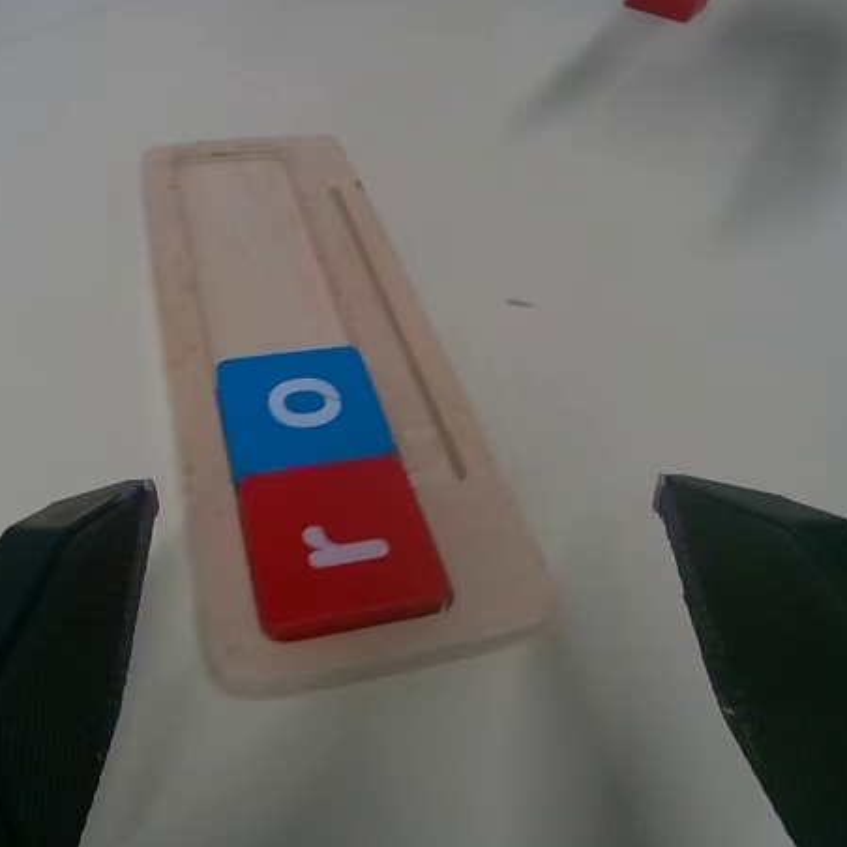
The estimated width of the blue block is 2.9 centimetres.
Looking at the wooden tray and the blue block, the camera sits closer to the blue block.
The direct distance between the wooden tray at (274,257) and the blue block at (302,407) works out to 6.0 centimetres.
